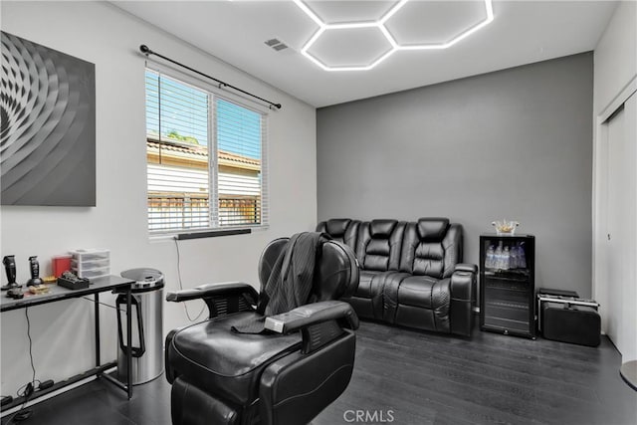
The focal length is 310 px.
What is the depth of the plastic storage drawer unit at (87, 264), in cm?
214.8
